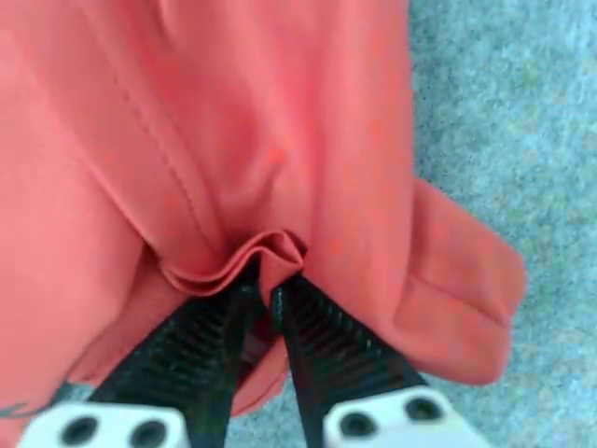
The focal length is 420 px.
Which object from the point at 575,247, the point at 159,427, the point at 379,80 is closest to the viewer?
the point at 159,427

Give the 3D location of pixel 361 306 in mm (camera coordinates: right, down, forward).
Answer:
(19, 24, 116)

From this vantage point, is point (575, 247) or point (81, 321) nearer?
point (81, 321)

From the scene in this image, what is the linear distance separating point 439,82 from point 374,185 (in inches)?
1.40

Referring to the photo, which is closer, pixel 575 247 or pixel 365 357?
pixel 365 357

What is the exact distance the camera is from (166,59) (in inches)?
4.24

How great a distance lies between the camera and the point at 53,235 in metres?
0.11

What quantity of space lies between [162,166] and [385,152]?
5.8 centimetres

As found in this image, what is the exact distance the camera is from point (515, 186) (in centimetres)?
12.8

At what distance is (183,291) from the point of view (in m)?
0.12

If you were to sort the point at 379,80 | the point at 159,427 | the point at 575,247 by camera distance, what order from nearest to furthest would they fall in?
1. the point at 159,427
2. the point at 379,80
3. the point at 575,247

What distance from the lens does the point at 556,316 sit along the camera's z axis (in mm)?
141

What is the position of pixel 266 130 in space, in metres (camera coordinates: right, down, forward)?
(-0.007, -0.024, 0.114)

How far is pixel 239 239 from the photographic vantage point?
4.76 inches

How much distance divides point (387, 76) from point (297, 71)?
2.3 cm

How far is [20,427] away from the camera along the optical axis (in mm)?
123

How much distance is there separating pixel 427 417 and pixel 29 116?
0.11 metres

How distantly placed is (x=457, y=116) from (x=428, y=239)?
3.6cm

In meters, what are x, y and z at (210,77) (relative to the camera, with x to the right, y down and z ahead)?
(-0.022, -0.036, 0.110)

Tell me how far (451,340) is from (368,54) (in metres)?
0.08

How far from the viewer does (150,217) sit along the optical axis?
112mm

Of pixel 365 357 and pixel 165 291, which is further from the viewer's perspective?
pixel 165 291

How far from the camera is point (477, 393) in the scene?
0.473 feet
